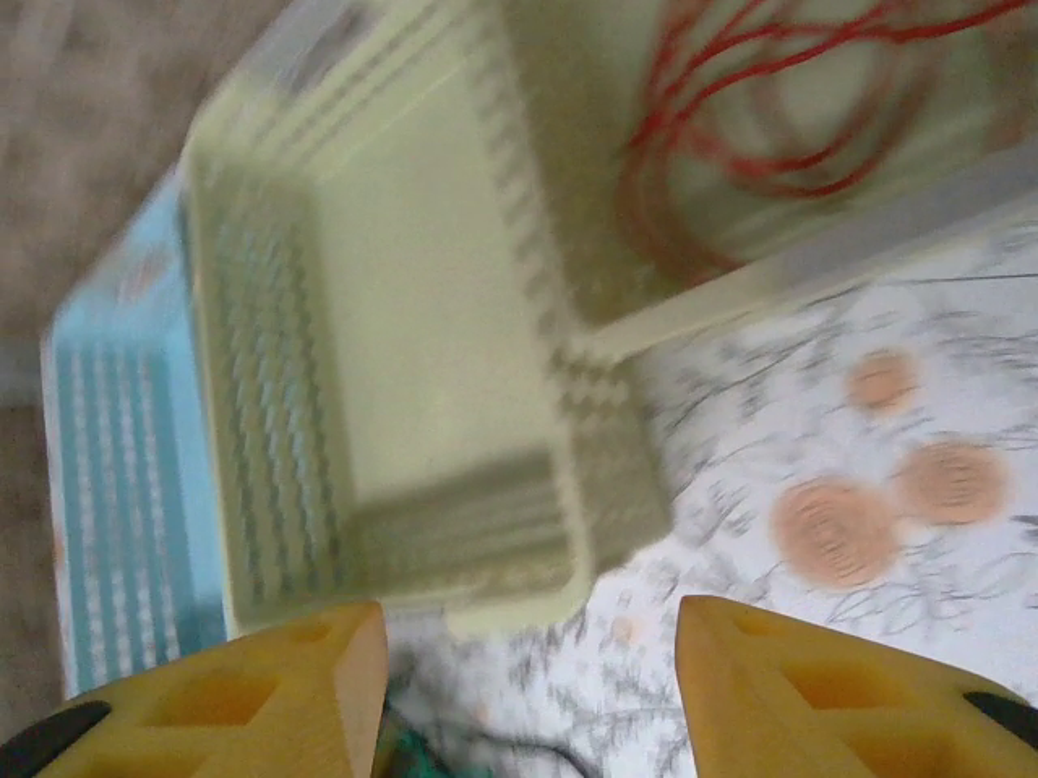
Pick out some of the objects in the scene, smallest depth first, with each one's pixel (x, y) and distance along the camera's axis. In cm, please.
1. red cord: [673, 123], 26.0 cm
2. pale green plastic basket: [399, 414], 35.6 cm
3. light blue plastic basket: [140, 576], 46.1 cm

